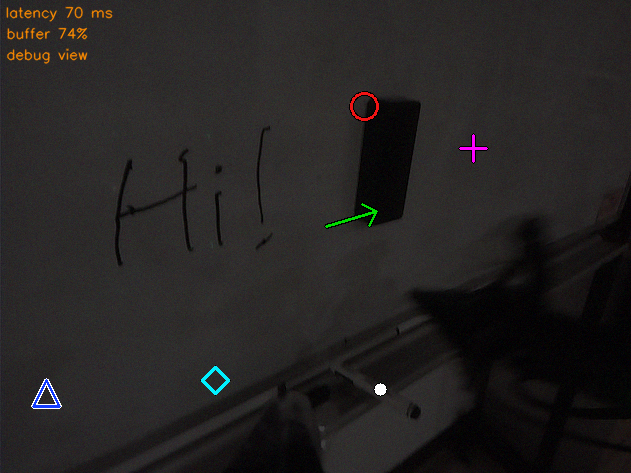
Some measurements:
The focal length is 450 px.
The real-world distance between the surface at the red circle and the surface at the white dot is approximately 11.9 inches.
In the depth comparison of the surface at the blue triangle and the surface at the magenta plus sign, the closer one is the surface at the blue triangle.
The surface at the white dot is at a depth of 19.6 inches.
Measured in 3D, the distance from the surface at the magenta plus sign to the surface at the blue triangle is 19.8 inches.
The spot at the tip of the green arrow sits 17.7 inches from the camera.
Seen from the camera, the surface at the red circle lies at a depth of 16.5 inches.
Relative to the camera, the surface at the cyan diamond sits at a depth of 17.0 inches.
